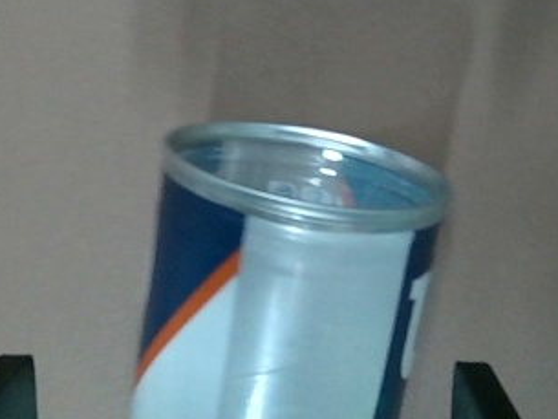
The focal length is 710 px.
In camera coordinates, the spot at x=310, y=366 has a depth of 160 mm.
Measured from the camera, the spot at x=350, y=385 is 164 mm away.
From the viewpoint, the spot at x=127, y=30 is farther than the spot at x=370, y=227 by approximately 61 mm.
In this image, the depth of the spot at x=211, y=246 is roughly 157 mm.
Along the camera's viewing axis, the spot at x=112, y=396 is 252 mm out.
